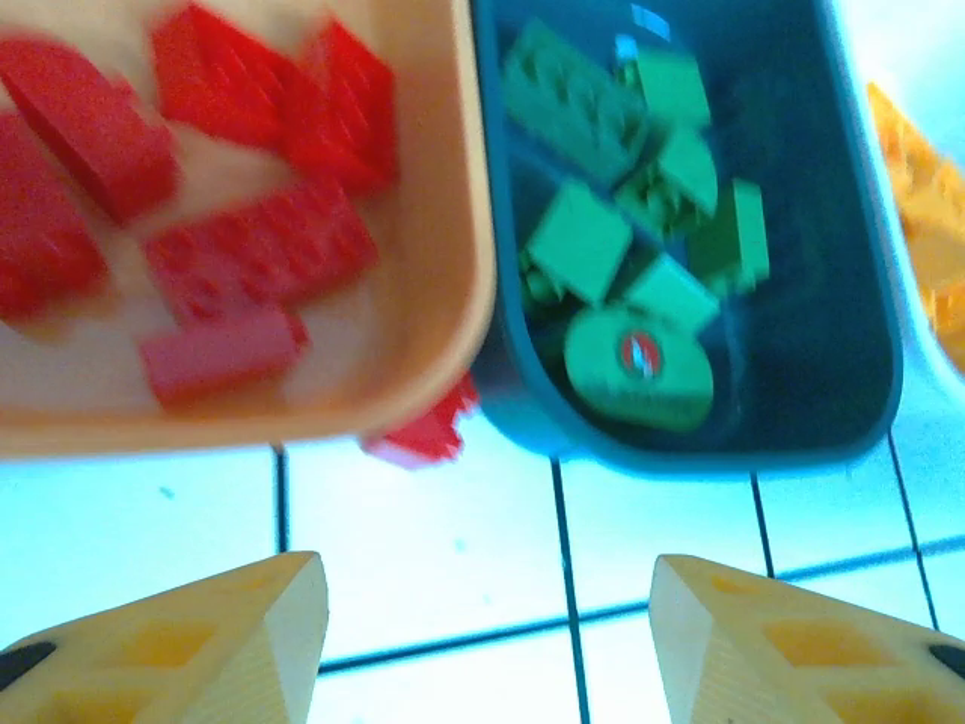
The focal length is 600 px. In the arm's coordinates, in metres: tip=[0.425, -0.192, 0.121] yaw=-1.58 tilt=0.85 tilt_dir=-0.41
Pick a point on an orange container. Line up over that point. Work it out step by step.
Orange container: at (397, 338)
Where the gripper would land: (344, 566)
Offset right in the picture ~ 0.010 m
Offset up in the picture ~ 0.075 m
Picture right, in the arm's axes = (cos(yaw), sin(yaw)) = (cos(-1.58), sin(-1.58)) = (-0.009, -1.000)
Picture up, in the arm's axes = (-sin(yaw), cos(yaw)) = (1.000, -0.009)
Move = offset right * picture right + offset up * picture up = 0.010 * (-0.009, -1.000) + 0.075 * (1.000, -0.009) = (0.075, -0.011) m
New position = tip + move = (0.425, -0.192) + (0.075, -0.011) = (0.500, -0.203) m
Length of the move = sqrt(0.075**2 + (-0.011)**2) = 0.076 m
Already lined up (within 0.02 m)? 0.076 >= 0.02, so no
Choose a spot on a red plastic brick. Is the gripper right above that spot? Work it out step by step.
Red plastic brick: at (79, 112)
Where the gripper would land: (344, 566)
Offset right in the picture ~ -0.088 m
Offset up in the picture ~ 0.119 m
Picture right, in the arm's axes = (cos(yaw), sin(yaw)) = (cos(-1.58), sin(-1.58)) = (-0.009, -1.000)
Picture up, in the arm's axes = (-sin(yaw), cos(yaw)) = (1.000, -0.009)
Move = offset right * picture right + offset up * picture up = -0.088 * (-0.009, -1.000) + 0.119 * (1.000, -0.009) = (0.120, 0.087) m
New position = tip + move = (0.425, -0.192) + (0.120, 0.087) = (0.545, -0.105) m
Length of the move = sqrt(0.120**2 + 0.087**2) = 0.148 m
Lined up (within 0.02 m)? 0.148 >= 0.02, so no
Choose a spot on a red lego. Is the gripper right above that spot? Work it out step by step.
Red lego: at (340, 98)
Where the gripper would land: (344, 566)
Offset right in the picture ~ -0.020 m
Offset up in the picture ~ 0.145 m
Picture right, in the arm's axes = (cos(yaw), sin(yaw)) = (cos(-1.58), sin(-1.58)) = (-0.009, -1.000)
Picture up, in the arm's axes = (-sin(yaw), cos(yaw)) = (1.000, -0.009)
Move = offset right * picture right + offset up * picture up = -0.020 * (-0.009, -1.000) + 0.145 * (1.000, -0.009) = (0.145, 0.019) m
New position = tip + move = (0.425, -0.192) + (0.145, 0.019) = (0.570, -0.173) m
Length of the move = sqrt(0.145**2 + 0.019**2) = 0.146 m
Lined up (within 0.02 m)? 0.146 >= 0.02, so no
